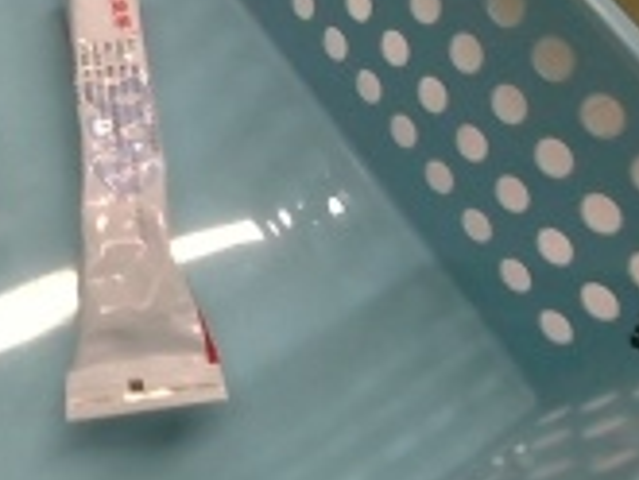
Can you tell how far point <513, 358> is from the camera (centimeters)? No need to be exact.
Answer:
22 centimeters
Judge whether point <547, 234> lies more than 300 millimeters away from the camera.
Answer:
no
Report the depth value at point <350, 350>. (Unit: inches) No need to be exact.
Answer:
8 inches
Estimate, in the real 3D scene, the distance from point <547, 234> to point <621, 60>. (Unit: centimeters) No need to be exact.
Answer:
4 centimeters
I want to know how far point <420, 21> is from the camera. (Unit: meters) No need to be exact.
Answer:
0.20 meters
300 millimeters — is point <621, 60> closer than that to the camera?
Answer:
yes
